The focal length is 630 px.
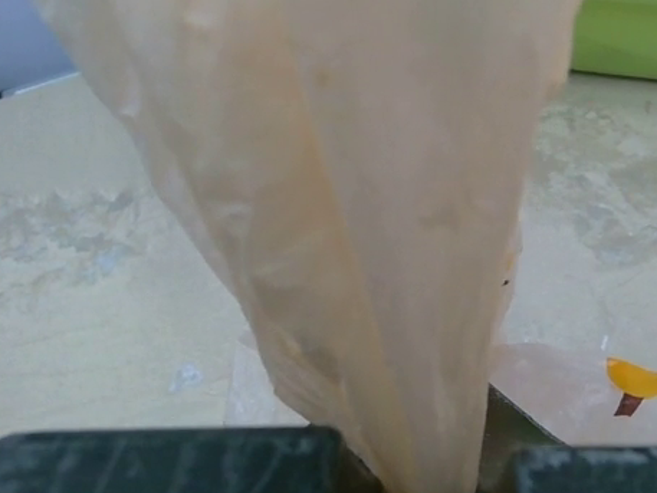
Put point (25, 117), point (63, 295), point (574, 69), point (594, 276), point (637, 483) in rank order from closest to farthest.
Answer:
1. point (637, 483)
2. point (594, 276)
3. point (63, 295)
4. point (574, 69)
5. point (25, 117)

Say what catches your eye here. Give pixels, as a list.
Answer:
- bag (452, 459)

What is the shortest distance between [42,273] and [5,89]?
0.952 feet

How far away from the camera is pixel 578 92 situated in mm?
419

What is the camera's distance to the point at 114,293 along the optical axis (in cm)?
38.9

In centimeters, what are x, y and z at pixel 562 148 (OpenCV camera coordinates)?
(15.2, -6.4, 38.7)

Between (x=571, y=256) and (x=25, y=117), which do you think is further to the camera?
(x=25, y=117)

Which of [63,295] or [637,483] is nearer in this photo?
[637,483]

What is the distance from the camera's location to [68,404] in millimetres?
345

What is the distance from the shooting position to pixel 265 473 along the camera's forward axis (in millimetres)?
34

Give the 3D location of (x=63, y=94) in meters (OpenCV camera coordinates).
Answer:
(-0.211, -0.125, 0.549)

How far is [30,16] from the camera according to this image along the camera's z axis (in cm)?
59.1

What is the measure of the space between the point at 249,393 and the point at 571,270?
0.592 feet

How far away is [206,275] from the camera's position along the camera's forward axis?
0.38 m

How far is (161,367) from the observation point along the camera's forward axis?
34.8 centimetres

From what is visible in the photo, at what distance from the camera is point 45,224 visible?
1.453 ft

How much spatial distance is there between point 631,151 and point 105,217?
13.54 inches

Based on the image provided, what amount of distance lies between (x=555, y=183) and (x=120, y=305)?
26.7cm
